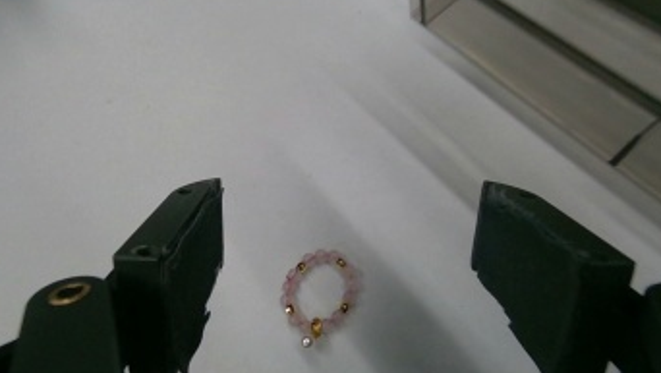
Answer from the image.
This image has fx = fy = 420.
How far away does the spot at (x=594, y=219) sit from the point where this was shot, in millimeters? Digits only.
140

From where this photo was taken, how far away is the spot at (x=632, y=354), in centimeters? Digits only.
6.6

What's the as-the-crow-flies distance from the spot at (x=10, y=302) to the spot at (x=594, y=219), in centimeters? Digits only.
21.8

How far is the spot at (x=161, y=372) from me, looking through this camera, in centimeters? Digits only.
6.7

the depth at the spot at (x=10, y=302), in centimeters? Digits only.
16.2

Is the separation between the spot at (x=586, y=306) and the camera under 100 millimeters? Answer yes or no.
Yes

